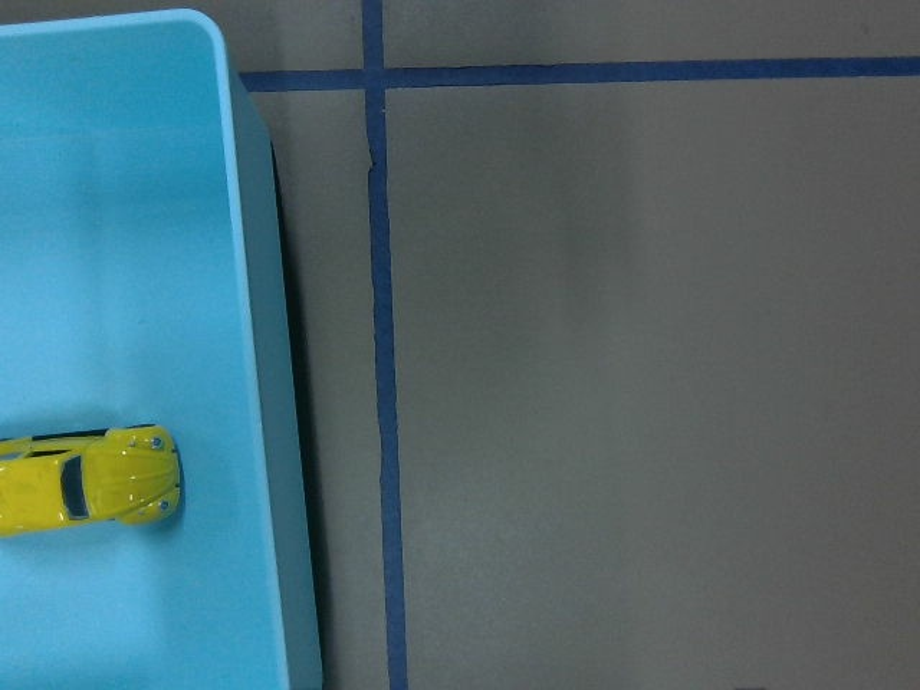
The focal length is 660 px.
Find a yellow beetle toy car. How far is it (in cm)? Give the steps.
Location: (78, 477)
Edge pixels: (83, 432), (91, 522)
Span in the image = sqrt((91 - 83)**2 + (522 - 432)**2) = 90 px
Real span ~ 4.7 cm
Distance from the camera = focal length * real span / span in the image = 660 * 4.7 / 90 = 34.5 cm
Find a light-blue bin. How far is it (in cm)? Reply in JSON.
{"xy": [141, 291], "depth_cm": 34.2}
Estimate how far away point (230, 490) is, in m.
0.35
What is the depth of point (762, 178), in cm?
35.3
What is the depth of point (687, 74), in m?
0.35
